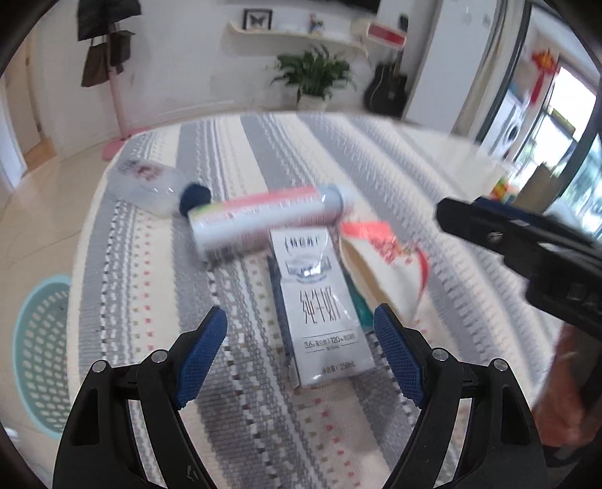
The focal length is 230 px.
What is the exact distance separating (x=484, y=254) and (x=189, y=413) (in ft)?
1.358

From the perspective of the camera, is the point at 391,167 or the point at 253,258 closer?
the point at 253,258

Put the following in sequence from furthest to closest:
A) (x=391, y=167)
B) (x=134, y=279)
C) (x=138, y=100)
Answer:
(x=138, y=100)
(x=391, y=167)
(x=134, y=279)

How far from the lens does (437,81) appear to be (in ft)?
4.145

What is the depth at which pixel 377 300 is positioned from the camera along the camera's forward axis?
0.521ft

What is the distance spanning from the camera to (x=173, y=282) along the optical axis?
0.190m

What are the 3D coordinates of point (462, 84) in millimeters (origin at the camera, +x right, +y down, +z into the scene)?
(1303, -1323, 1167)

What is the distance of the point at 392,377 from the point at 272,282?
0.436 feet

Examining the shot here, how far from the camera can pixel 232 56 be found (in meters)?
1.040

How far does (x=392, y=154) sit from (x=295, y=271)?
0.353 meters

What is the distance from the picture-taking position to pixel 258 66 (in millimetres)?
1164

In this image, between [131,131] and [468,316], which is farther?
[131,131]

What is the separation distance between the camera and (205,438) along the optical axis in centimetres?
11.7

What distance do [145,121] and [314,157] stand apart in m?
1.497

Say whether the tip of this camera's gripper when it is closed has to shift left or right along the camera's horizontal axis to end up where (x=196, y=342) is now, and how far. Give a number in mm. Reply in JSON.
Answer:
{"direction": "left", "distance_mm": 40}

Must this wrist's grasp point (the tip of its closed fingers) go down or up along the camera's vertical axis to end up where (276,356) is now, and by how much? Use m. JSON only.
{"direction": "down", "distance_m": 0.049}

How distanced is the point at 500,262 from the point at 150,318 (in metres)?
0.470

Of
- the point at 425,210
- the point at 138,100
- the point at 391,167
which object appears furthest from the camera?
the point at 138,100

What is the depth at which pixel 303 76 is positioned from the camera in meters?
1.090

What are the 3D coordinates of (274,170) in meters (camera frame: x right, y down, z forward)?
(-0.037, -0.107, 0.307)

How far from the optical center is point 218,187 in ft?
0.896

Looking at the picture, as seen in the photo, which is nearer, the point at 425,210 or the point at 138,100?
the point at 425,210

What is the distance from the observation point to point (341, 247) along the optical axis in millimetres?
186

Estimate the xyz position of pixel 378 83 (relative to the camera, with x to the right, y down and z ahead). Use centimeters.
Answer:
(62.6, -134.2, 146.0)

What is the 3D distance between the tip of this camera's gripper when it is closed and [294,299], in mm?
29

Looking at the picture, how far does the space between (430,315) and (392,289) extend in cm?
9.1

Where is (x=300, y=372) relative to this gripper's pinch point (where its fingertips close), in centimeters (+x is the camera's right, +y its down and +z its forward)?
(0.0, 4.2, -0.1)
